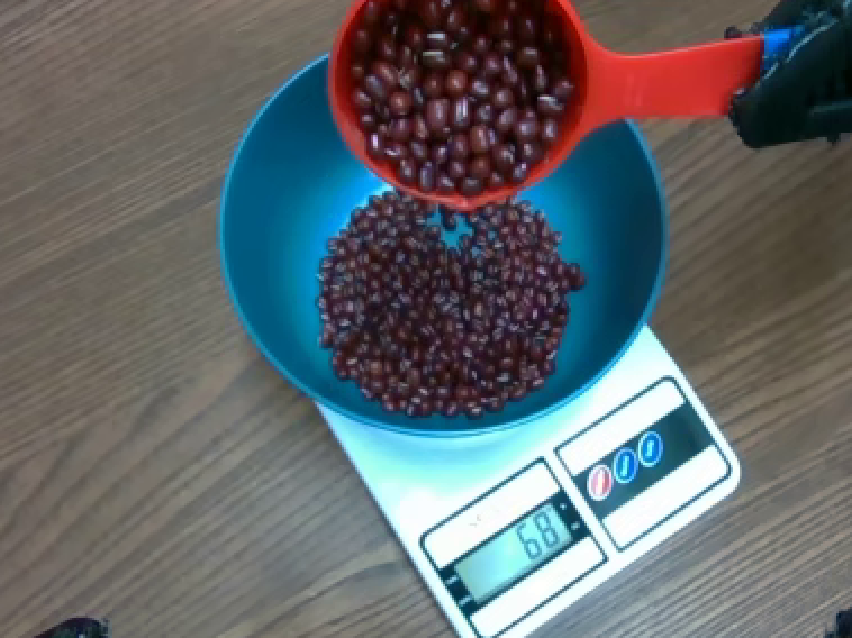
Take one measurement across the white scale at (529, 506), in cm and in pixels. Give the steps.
Physical size ≈ 15.2 cm
Opposite edges: (400, 538), (676, 366)
Apparent size = √((676 - 400)² + (538 - 366)²) = 325 px
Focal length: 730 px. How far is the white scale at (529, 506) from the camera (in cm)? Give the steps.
Depth = focal length × physical size / apparent size = 730 × 15.2 / 325 = 34.1 cm
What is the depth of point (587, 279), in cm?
32.6
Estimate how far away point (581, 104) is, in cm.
18.0
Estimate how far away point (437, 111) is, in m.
0.182
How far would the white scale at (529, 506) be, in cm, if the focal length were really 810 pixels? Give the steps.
Depth = focal length × physical size / apparent size = 810 × 15.2 / 325 = 37.9 cm
